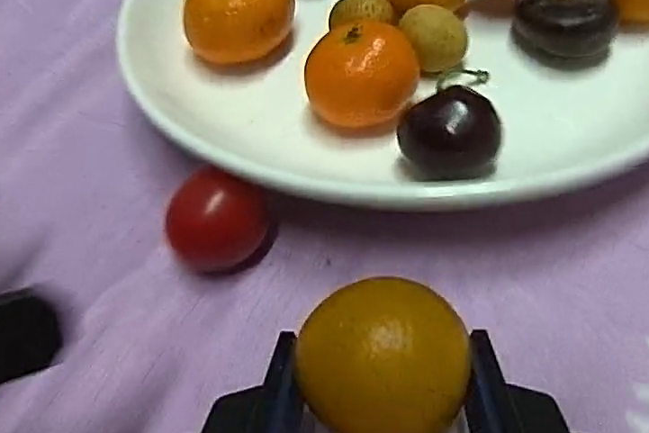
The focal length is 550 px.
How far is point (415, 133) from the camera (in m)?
0.158
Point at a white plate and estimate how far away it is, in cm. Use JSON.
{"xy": [572, 125], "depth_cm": 18.2}
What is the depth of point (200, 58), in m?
0.215
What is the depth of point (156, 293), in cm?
16.3
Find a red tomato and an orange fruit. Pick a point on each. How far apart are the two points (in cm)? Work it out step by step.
Red tomato: at (217, 219), depth ≈ 15.3 cm
Orange fruit: at (238, 8), depth ≈ 18.9 cm
Gap in the image plane ≈ 7.7 cm
Depth gap = 18.9 - 15.3 = 3.6 cm
Distance = √(gap in the image plane² + depth gap²) = √(7.7² + 3.6²) = 8.5 cm
